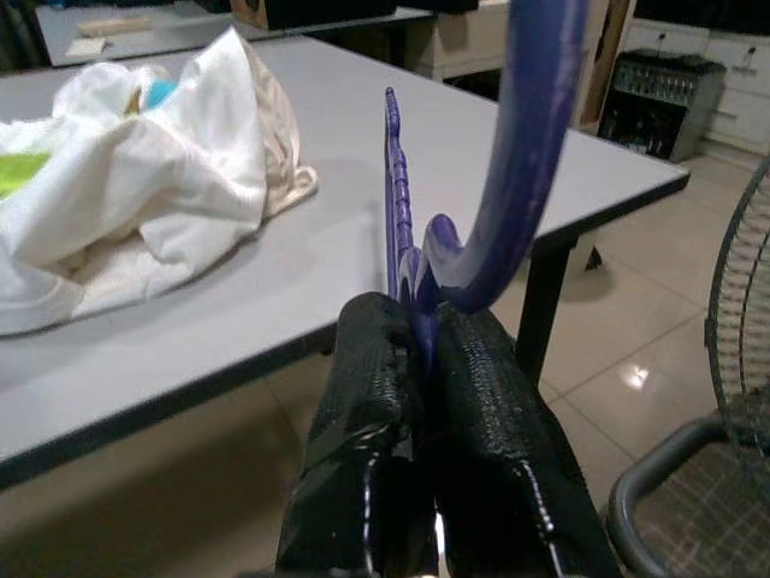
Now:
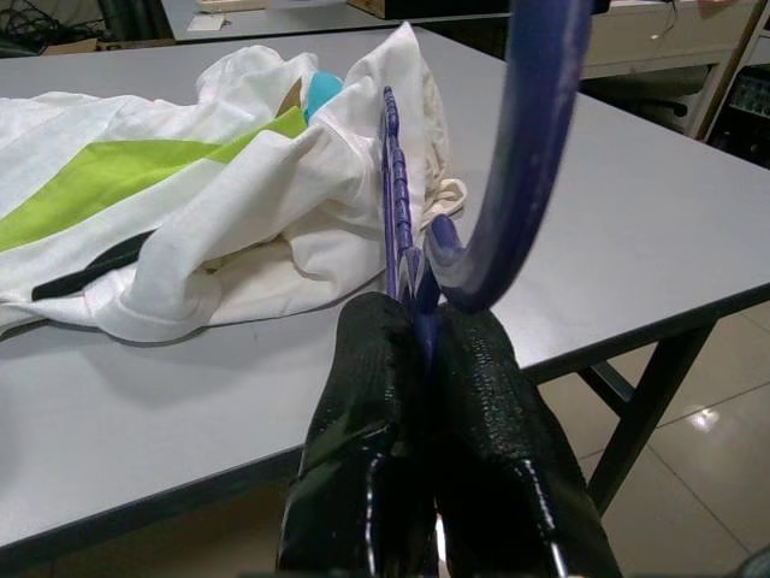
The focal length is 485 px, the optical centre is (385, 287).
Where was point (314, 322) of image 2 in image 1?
[169, 300]
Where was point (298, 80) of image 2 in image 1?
[138, 88]
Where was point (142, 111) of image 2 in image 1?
out of view
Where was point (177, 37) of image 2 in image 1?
[55, 63]
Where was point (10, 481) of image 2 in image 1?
out of view
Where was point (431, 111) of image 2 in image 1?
[268, 105]
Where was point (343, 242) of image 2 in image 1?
[190, 225]
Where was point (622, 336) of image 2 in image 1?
hidden
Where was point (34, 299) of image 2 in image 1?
out of view
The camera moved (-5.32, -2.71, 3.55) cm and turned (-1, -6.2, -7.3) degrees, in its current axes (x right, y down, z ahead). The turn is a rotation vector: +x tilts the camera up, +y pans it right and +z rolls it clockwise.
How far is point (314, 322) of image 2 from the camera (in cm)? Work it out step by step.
Match in image 1: (169, 300)
Lens distortion: small
Corrected for the turn = (169, 300) rotated by (1, 6.2, 7.3) degrees = (230, 268)
Shift in x = 230 - 314 = -84 px
Pixels from centre = 230 - 385 = -155 px
Depth = (focal length * move right - pixels from centre * move ahead) / shift = (485 * (-5.32) - (-155) * 3.55) / (-84) = (-2580.2 - (-550.25)) / (-84) = -2029.95 / (-84) = 24.2 cm
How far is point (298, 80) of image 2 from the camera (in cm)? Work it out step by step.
Match in image 1: (138, 88)
Lens distortion: small
Corrected for the turn = (138, 88) rotated by (1, 6.2, 7.3) degrees = (225, 62)
Shift in x = 225 - 298 = -73 px
Pixels from centre = 225 - 385 = -160 px
Depth = (focal length * move right - pixels from centre * move ahead) / shift = (485 * (-5.32) - (-160) * 3.55) / (-73) = (-2580.2 - (-568)) / (-73) = -2012.2 / (-73) = 27.6 cm
